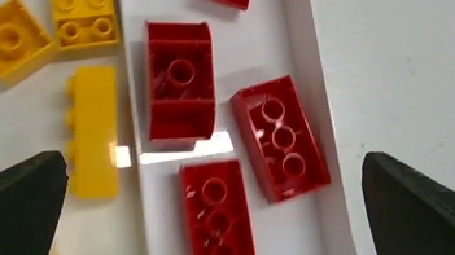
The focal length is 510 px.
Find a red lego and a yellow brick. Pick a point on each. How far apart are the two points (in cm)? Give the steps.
Red lego: at (215, 203), depth: about 25.4 cm
Yellow brick: at (91, 88), depth: about 24.2 cm
Offset across the image: about 8.2 cm
Depth offset = 25.4 - 24.2 = 1.2 cm
Straight-line distance = sqrt(offset across the image^2 + depth offset^2) = sqrt(8.2^2 + 1.2^2) = 8.3 cm
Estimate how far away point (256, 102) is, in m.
0.275
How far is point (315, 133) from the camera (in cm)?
28.0
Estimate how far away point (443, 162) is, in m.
0.325
